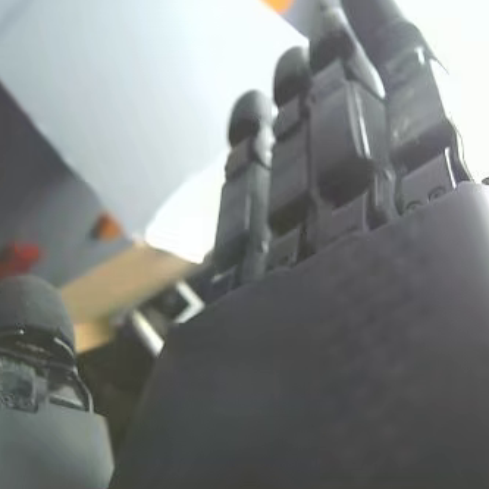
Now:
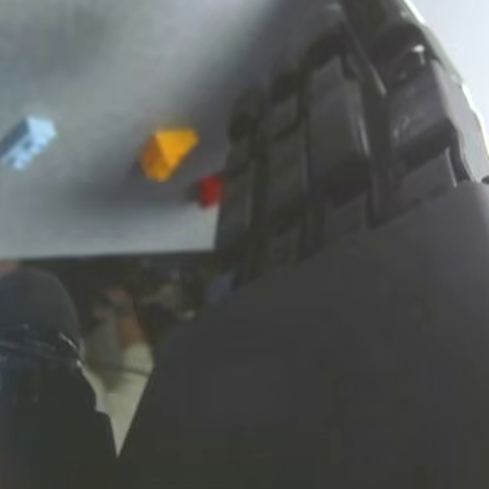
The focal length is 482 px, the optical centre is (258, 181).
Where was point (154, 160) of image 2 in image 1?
out of view
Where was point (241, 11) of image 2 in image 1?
out of view
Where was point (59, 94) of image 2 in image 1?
out of view
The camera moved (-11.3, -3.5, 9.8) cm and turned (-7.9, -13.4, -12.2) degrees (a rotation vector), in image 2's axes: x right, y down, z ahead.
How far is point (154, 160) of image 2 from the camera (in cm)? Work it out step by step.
Same point in image 1: out of view, so can't triangulate
Estimated depth ≈ 34.0 cm
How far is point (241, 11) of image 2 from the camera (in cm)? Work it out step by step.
Same point in image 1: out of view, so can't triangulate
Estimated depth ≈ 25.6 cm
